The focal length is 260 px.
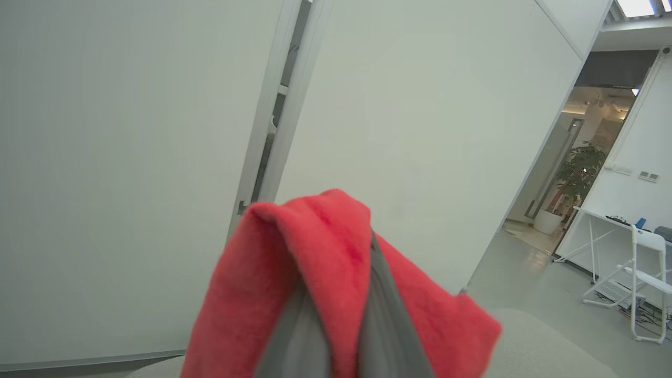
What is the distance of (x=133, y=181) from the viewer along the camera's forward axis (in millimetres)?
474

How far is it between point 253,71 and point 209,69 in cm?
7.8

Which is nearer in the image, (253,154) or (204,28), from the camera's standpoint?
(204,28)

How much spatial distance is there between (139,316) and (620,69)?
452.6 centimetres

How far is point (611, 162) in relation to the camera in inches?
112.25

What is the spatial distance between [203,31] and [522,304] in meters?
2.404

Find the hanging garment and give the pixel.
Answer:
(315,247)

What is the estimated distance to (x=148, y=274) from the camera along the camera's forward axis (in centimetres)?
54.8

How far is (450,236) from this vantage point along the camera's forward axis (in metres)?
0.961

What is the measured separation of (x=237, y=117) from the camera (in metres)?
0.509

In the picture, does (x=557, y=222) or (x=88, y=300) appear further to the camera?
(x=557, y=222)

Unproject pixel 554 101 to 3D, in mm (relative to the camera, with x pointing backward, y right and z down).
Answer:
(-942, 826, -330)

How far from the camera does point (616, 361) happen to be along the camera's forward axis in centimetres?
150.3

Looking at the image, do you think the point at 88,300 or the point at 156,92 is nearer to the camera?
the point at 156,92

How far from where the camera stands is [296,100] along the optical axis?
1.770 feet

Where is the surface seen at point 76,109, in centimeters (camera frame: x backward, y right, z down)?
(-39.8, -41.9, -12.8)

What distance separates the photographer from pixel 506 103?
0.828 meters

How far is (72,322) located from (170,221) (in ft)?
1.002
